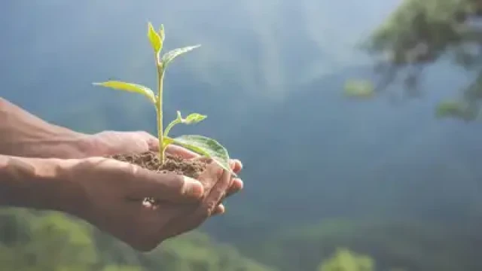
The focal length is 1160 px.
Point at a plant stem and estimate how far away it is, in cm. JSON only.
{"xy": [160, 111], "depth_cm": 115.9}
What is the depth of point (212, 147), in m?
1.077
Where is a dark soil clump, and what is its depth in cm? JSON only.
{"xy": [168, 164], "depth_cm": 111.8}
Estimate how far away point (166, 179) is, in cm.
105.5
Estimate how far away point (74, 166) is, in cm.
109.0
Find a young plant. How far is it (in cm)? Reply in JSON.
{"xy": [157, 102], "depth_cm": 116.2}
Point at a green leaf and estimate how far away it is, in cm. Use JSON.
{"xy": [129, 88], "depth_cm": 111.4}
